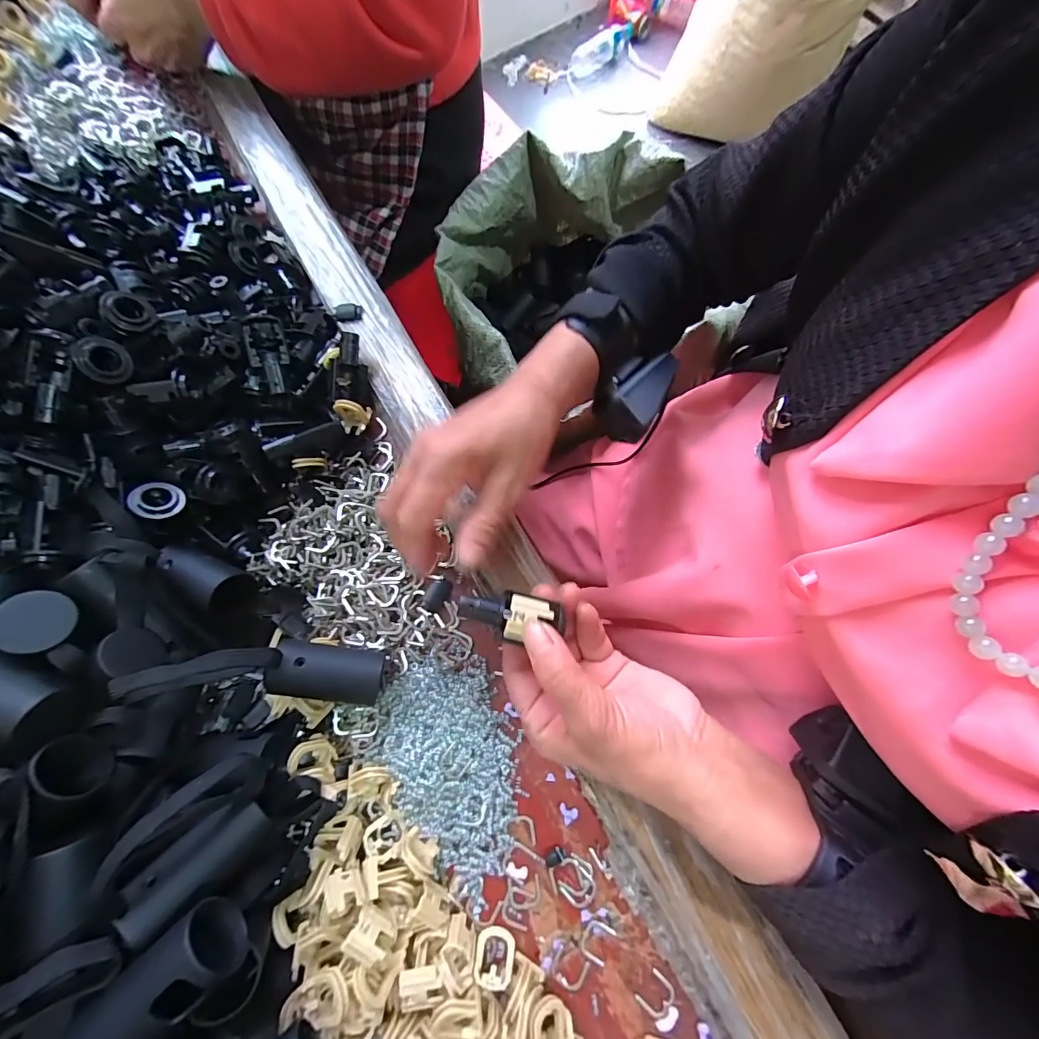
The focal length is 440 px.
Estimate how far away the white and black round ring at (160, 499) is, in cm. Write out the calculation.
Endpoints: (125, 501), (187, 501)
True size ≈ 3.8 cm
Size in pixels = 187 - 125 = 62 px
Distance from the camera = focal length * true size / size in pixels = 440 * 3.8 / 62 = 27.0 cm
